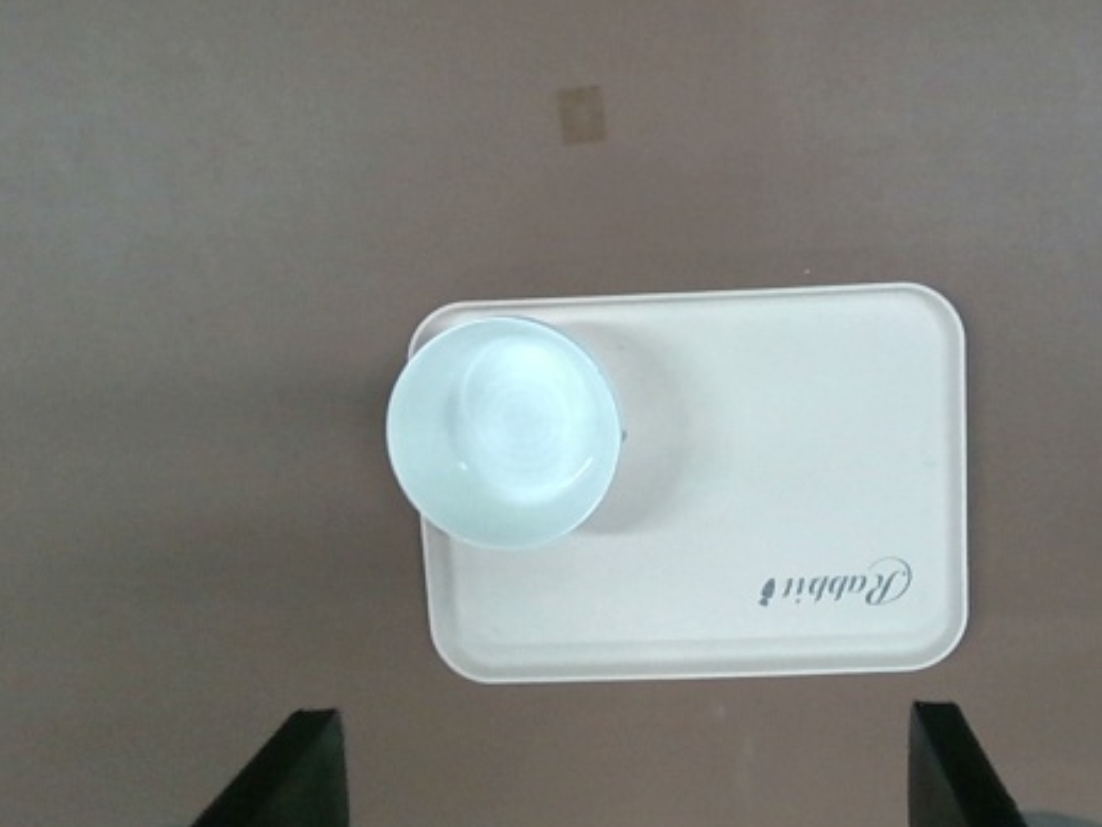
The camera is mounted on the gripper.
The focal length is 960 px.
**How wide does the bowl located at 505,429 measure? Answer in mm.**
approximately 118 mm

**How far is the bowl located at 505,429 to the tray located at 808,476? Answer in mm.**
approximately 170 mm

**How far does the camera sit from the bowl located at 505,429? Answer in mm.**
approximately 523 mm

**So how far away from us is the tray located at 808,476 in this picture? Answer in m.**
approximately 0.536 m

